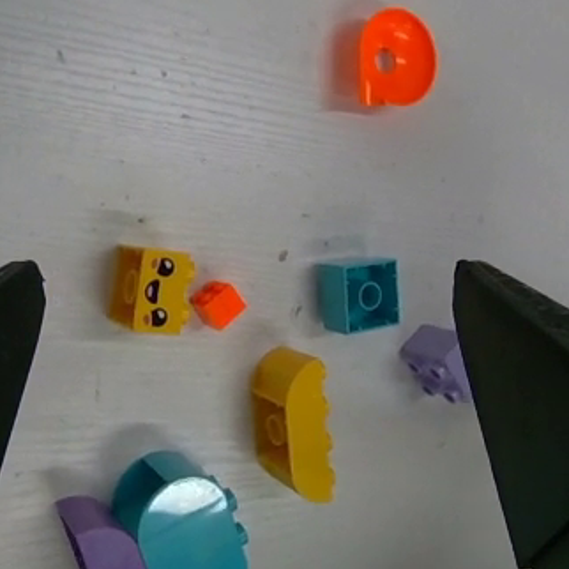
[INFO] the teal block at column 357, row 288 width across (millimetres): 38
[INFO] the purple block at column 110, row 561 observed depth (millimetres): 249
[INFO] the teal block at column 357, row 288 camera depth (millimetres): 318
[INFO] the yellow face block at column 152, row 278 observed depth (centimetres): 25.9
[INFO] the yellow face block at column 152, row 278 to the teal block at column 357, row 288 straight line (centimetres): 10.3
